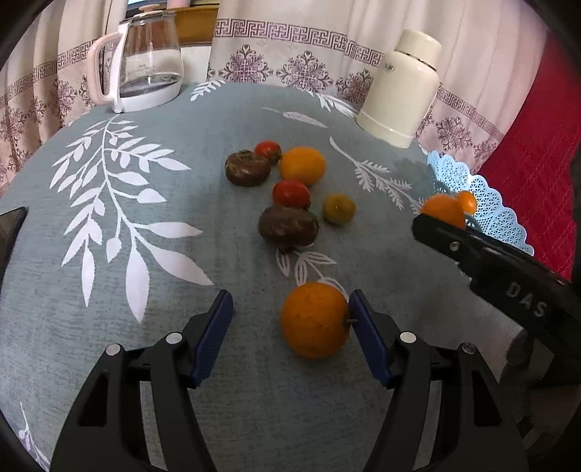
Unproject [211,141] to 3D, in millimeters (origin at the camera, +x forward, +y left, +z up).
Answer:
(231, 89, 112)

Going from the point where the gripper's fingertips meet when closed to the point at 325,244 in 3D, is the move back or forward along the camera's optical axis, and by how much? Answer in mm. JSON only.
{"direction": "forward", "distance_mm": 38}

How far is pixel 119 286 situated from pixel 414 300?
21.1cm

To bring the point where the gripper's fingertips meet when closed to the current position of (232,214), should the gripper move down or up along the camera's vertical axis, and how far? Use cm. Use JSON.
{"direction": "up", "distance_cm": 5.3}

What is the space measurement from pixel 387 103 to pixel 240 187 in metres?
0.33

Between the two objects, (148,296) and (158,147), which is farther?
(158,147)

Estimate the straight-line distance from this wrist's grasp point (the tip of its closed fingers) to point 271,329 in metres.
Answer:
0.02

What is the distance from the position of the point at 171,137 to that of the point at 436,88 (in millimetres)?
458

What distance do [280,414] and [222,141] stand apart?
0.26m

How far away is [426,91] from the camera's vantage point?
284mm

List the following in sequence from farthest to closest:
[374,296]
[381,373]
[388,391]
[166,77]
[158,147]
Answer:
[166,77] → [158,147] → [374,296] → [388,391] → [381,373]

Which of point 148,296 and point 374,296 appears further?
point 374,296

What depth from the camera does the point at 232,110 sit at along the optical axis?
0.976 ft

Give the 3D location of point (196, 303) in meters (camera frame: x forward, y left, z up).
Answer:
(0.119, 0.054, -0.038)

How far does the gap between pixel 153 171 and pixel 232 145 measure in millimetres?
94

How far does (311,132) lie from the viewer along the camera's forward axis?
0.29 m

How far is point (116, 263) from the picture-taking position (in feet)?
0.39

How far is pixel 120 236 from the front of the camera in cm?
13.1

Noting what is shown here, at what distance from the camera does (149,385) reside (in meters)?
0.08

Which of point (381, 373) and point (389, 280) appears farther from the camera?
point (389, 280)

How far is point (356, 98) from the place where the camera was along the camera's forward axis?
54.8cm

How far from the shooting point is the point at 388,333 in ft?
0.25

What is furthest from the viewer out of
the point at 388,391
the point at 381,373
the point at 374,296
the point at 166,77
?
the point at 166,77

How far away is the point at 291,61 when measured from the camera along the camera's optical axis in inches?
17.31

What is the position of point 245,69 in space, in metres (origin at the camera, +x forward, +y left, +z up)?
(0.438, 0.107, 0.425)

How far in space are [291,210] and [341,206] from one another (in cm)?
4.8

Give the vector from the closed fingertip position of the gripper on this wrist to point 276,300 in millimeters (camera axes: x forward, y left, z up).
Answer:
(2, 7, -3)
